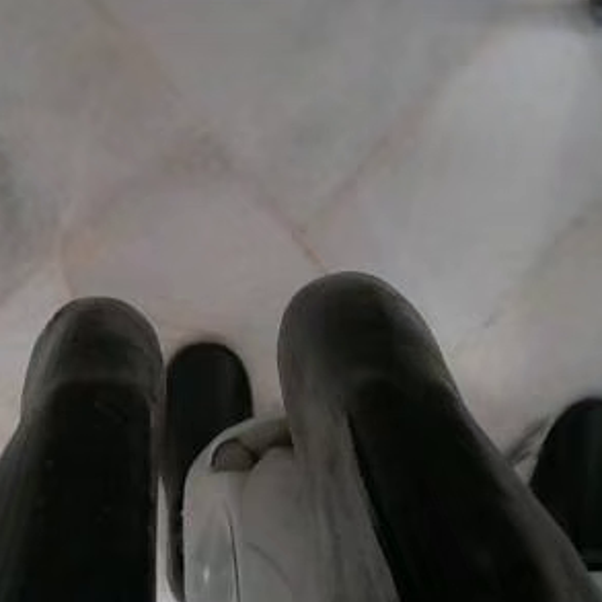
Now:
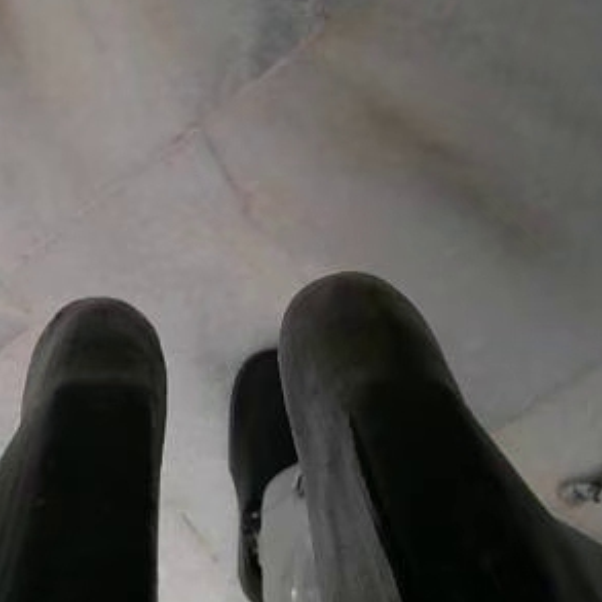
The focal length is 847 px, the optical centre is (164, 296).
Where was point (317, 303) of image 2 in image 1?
on the gripper
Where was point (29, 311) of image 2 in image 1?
hidden
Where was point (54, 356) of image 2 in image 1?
on the gripper
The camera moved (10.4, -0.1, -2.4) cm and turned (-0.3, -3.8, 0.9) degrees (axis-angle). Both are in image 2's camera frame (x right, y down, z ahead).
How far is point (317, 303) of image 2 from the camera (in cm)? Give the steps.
Match in image 1: it moves with the camera, so can't triangulate
Depth by eye ≈ 9.8 cm
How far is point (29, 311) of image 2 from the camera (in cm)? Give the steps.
Match in image 1: hidden, so can't triangulate
Depth by eye ≈ 65.6 cm
